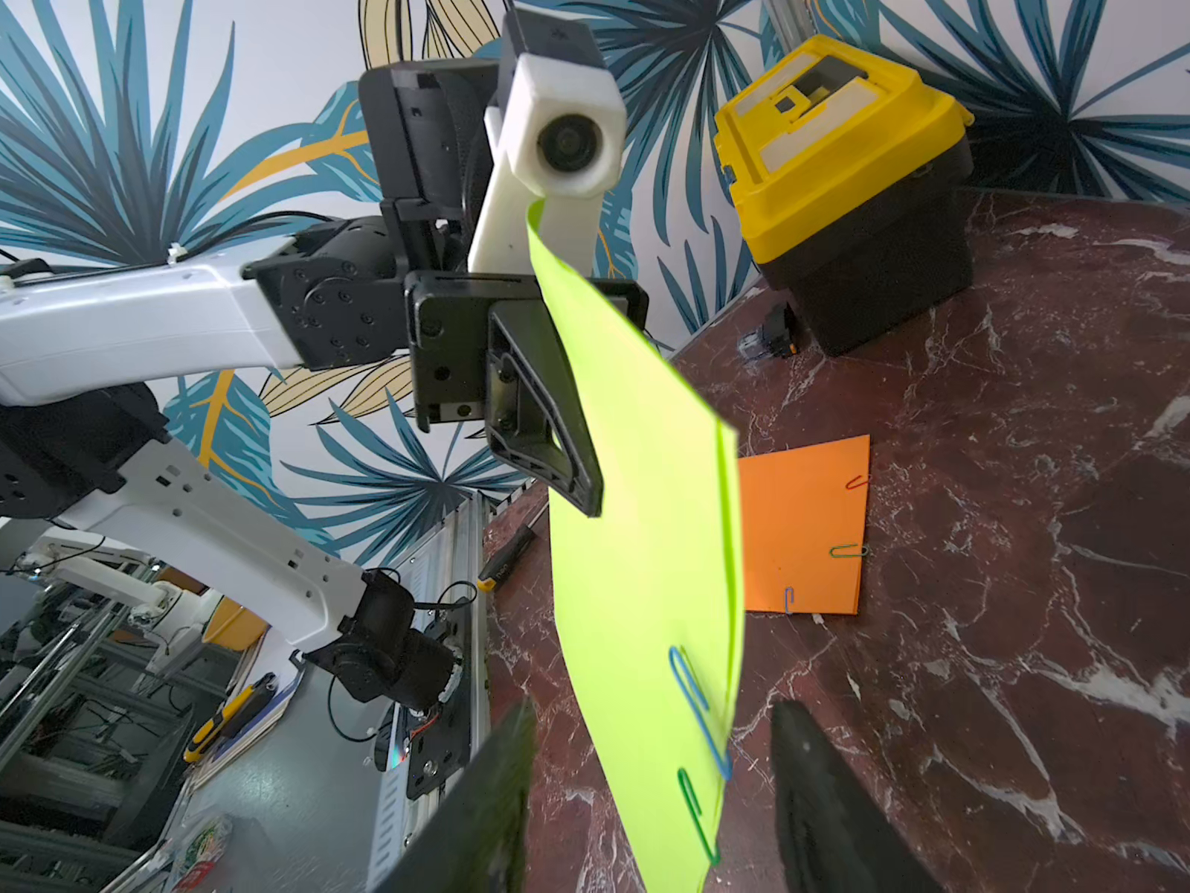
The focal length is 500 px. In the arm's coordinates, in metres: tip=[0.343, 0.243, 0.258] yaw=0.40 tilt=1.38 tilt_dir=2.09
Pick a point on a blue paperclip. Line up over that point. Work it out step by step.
Blue paperclip: at (674, 658)
Going straight down, the gripper lands at: (704, 766)
Gap right in the picture ≈ -0.003 m
Gap up in the picture ≈ 0.020 m
Picture right, in the arm's axes = (cos(yaw), sin(yaw)) = (cos(0.40), sin(0.40)) = (0.921, 0.389)
Picture up, in the arm's axes = (-sin(yaw), cos(yaw)) = (-0.389, 0.921)
Move = gap right * picture right + gap up * picture up = -0.003 * (0.921, 0.389) + 0.020 * (-0.389, 0.921) = (-0.011, 0.017) m
Target = tip + move = (0.343, 0.243) + (-0.011, 0.017) = (0.332, 0.260) m
Length of the move = sqrt((-0.011)^2 + 0.017^2) = 0.02025 m
Lined up already (within 0.02 m)? 0.02025 >= 0.02, so no
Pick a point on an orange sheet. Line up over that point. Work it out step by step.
Orange sheet: at (803, 516)
Going straight down, the gripper lands at: (704, 766)
Gap right in the picture ≈ -0.002 m
Gap up in the picture ≈ 0.240 m
Picture right, in the arm's axes = (cos(yaw), sin(yaw)) = (cos(0.40), sin(0.40)) = (0.921, 0.389)
Picture up, in the arm's axes = (-sin(yaw), cos(yaw)) = (-0.389, 0.921)
Move = gap right * picture right + gap up * picture up = -0.002 * (0.921, 0.389) + 0.240 * (-0.389, 0.921) = (-0.095, 0.220) m
Target = tip + move = (0.343, 0.243) + (-0.095, 0.220) = (0.248, 0.463) m
Length of the move = sqrt((-0.095)^2 + 0.220^2) = 0.240 m
Lined up already (within 0.02 m)? 0.240 >= 0.02, so no
